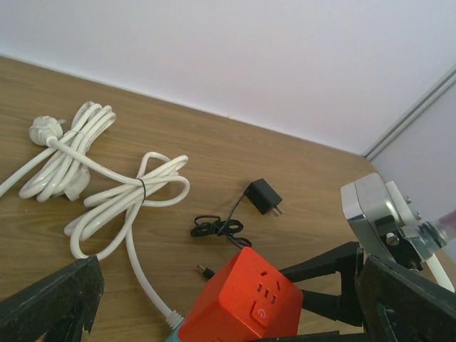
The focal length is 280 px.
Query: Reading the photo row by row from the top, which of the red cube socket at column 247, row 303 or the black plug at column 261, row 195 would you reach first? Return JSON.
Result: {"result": "the black plug"}
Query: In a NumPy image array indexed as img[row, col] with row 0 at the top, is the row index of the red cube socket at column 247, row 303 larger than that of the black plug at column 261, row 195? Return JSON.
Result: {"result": "yes"}
